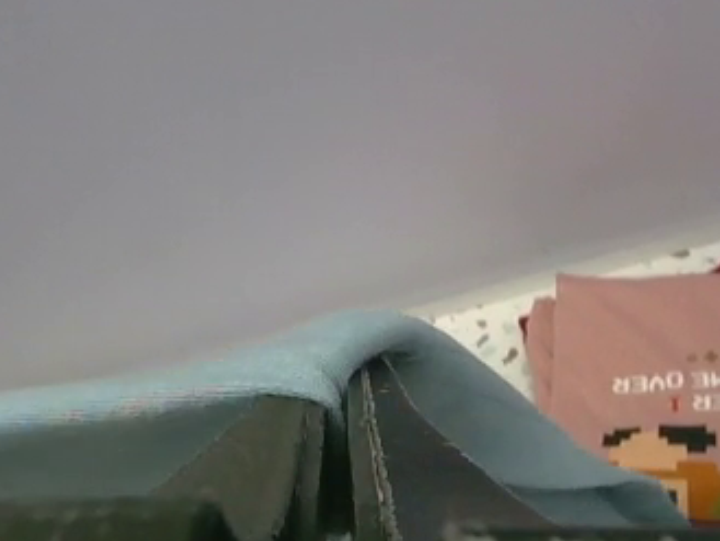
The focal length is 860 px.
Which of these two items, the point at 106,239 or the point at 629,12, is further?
the point at 106,239

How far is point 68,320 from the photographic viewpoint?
0.90 metres

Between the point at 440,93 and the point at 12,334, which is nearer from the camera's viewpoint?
the point at 440,93

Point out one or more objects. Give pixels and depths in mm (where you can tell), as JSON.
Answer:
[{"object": "cloth", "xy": [68, 423]}, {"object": "folded pink t-shirt", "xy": [712, 382], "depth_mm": 673}]

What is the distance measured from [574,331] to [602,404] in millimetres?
71

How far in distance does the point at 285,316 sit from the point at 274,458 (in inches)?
32.70

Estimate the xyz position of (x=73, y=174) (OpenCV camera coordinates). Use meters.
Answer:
(-0.254, -0.085, 0.757)

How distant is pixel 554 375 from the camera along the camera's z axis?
734mm

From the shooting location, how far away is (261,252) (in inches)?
33.35

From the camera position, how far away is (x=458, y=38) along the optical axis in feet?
2.25

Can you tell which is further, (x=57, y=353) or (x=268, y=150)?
(x=57, y=353)

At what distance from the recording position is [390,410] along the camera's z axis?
0.351 ft

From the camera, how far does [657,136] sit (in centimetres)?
77.4

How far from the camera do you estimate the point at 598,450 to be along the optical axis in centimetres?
66.6

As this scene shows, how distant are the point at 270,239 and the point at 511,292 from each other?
0.806 ft

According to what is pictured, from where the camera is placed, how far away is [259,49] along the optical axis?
0.68 meters

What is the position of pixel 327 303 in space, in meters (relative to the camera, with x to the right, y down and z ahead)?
(-0.035, 0.034, 0.907)

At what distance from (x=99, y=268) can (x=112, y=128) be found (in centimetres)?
17.7
